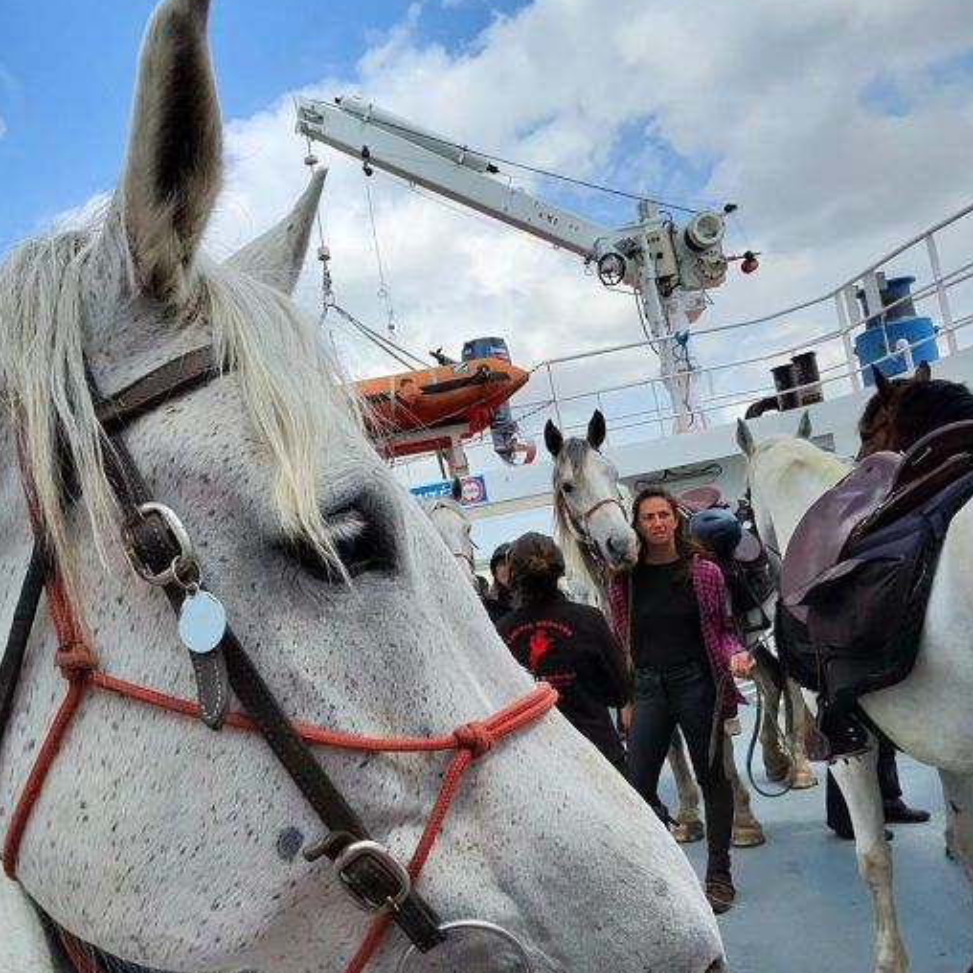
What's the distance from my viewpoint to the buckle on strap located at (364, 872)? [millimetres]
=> Its depth is about 524 mm.
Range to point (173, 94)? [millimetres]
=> Around 529 mm.
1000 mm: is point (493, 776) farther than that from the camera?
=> No.
